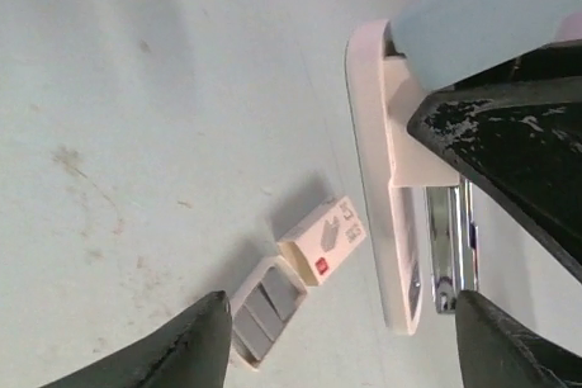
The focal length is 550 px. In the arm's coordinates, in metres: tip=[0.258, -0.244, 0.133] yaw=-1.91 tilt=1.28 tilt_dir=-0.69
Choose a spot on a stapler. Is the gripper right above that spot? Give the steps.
Stapler: at (402, 249)
Spot straight below the gripper: (116, 324)
Gap right in the image ≈ 0.017 m
Gap up in the image ≈ 0.017 m
Image right, in the arm's axes = (cos(yaw), sin(yaw)) = (cos(-1.91), sin(-1.91)) = (-0.333, -0.943)
Image up, in the arm's axes = (-sin(yaw), cos(yaw)) = (0.943, -0.333)
Move = gap right × image right + gap up × image up = 0.017 × (-0.333, -0.943) + 0.017 × (0.943, -0.333) = (0.010, -0.022) m
Target = tip + move = (0.258, -0.244) + (0.010, -0.022) = (0.268, -0.266) m
Length of the move = √(0.010² + (-0.022)²) = 0.024 m
Lined up (within 0.02 m)? 0.024 ≥ 0.02, so no
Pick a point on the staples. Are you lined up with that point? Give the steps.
Staples: at (318, 244)
Spot straight below the gripper: (116, 324)
Gap right in the image ≈ 0.105 m
Gap up in the image ≈ 0.050 m
Image right, in the arm's axes = (cos(yaw), sin(yaw)) = (cos(-1.91), sin(-1.91)) = (-0.333, -0.943)
Image up, in the arm's axes = (-sin(yaw), cos(yaw)) = (0.943, -0.333)
Move = gap right × image right + gap up × image up = 0.105 × (-0.333, -0.943) + 0.050 × (0.943, -0.333) = (0.012, -0.116) m
Target = tip + move = (0.258, -0.244) + (0.012, -0.116) = (0.270, -0.360) m
Length of the move = √(0.012² + (-0.116)²) = 0.117 m
Lined up (within 0.02 m)? 0.117 ≥ 0.02, so no
